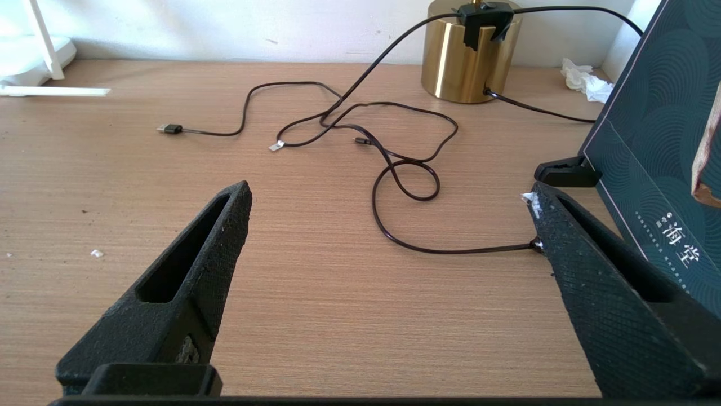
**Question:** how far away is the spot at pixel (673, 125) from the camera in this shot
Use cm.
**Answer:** 29.9

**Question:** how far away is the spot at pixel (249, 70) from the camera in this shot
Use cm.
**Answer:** 57.7

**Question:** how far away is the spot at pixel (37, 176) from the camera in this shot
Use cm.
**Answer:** 41.3

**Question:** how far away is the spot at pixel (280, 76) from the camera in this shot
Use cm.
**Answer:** 56.6

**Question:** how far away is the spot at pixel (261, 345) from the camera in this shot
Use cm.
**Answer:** 28.1

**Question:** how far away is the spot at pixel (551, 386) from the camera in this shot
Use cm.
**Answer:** 26.1

